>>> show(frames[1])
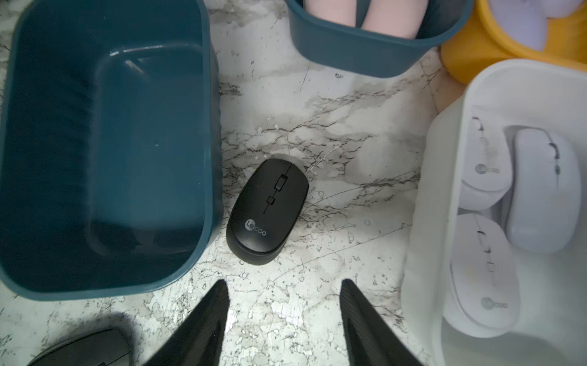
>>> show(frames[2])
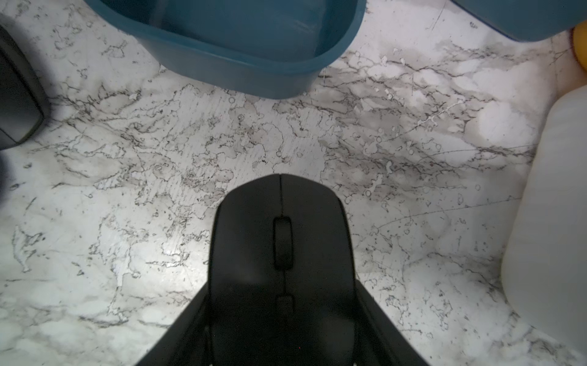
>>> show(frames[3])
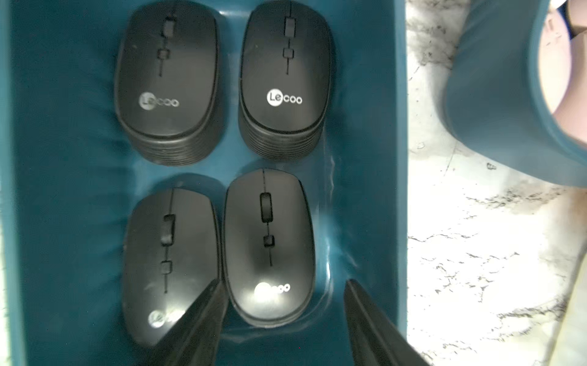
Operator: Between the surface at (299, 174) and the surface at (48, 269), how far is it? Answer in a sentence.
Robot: It's about 13.5 cm.
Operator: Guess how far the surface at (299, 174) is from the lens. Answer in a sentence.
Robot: The camera is 15.2 cm from the surface at (299, 174).
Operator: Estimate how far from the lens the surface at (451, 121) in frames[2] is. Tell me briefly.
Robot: Looks like 20.1 cm.
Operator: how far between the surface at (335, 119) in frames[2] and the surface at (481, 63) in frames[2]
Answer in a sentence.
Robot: The distance is about 16.8 cm.
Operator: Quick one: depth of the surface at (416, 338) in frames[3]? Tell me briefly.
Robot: About 16.7 cm from the camera.
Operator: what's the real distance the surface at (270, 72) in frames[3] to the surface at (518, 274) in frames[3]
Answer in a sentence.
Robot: I get 25.4 cm.
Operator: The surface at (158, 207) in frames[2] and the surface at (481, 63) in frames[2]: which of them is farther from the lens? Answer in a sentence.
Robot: The surface at (481, 63) in frames[2], it's more distant.
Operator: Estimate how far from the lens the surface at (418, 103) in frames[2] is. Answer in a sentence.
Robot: It's about 19.8 cm away.
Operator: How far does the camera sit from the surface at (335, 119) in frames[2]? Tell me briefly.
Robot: Estimated at 18.6 cm.
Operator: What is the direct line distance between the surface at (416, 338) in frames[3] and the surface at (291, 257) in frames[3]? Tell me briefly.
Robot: Close to 14.2 cm.
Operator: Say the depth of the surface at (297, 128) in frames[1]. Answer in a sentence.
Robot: It's about 22.9 cm away.
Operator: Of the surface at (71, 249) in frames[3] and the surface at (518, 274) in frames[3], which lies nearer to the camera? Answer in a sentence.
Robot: The surface at (71, 249) in frames[3] is nearer.
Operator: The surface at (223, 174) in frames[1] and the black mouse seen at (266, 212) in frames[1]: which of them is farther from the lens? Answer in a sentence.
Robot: My answer is the surface at (223, 174) in frames[1].
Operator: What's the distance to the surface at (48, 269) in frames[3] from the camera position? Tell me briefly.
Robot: 8.8 cm from the camera.
